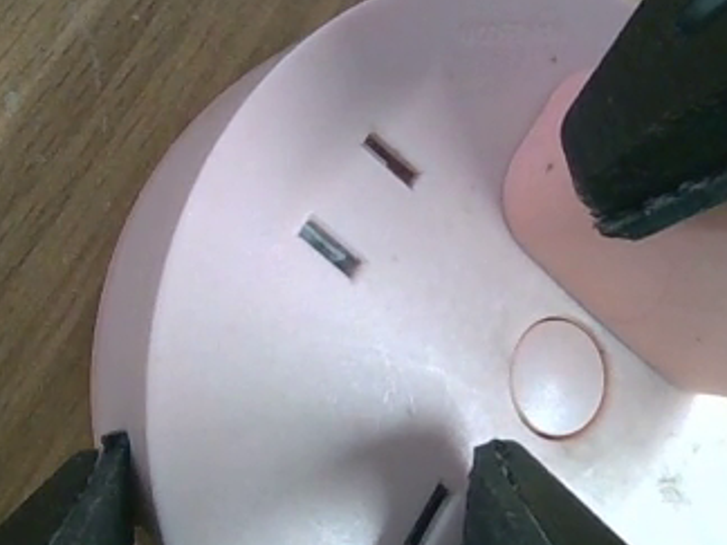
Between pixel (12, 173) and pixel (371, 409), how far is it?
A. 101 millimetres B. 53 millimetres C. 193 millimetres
B.
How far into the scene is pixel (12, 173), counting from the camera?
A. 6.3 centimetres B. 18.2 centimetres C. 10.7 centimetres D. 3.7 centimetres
C.
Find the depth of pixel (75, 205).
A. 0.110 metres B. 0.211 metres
A.
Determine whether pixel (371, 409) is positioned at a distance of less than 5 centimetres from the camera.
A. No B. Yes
A.
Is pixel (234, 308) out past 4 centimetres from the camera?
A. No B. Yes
B.
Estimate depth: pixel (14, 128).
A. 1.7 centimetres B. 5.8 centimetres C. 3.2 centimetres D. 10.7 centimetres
D.
